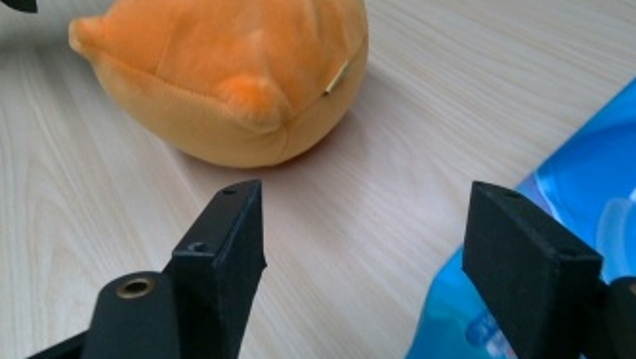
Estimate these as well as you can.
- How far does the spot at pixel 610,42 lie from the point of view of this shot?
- 30.1 cm
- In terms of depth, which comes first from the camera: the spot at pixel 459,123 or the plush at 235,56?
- The plush at 235,56
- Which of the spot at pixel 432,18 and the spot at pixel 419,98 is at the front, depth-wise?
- The spot at pixel 419,98
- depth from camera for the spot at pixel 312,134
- 21.0 cm
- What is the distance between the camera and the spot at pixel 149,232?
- 21.6 cm
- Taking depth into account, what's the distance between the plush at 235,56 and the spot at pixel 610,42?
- 28.4 cm
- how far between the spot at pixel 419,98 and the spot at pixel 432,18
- 11.4 cm
